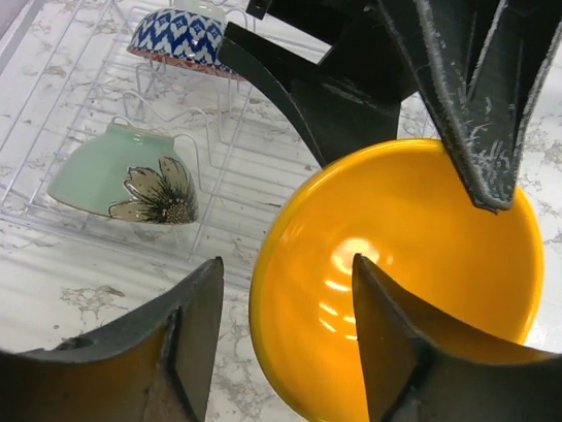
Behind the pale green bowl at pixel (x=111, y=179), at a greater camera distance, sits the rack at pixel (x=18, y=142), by 152 mm.
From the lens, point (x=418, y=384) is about 70 mm away.
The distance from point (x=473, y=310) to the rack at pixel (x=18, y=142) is 478 mm.
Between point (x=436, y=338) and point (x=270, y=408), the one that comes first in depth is point (x=436, y=338).
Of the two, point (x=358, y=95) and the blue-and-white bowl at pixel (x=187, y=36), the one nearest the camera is point (x=358, y=95).
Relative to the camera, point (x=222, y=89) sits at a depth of 465 mm.
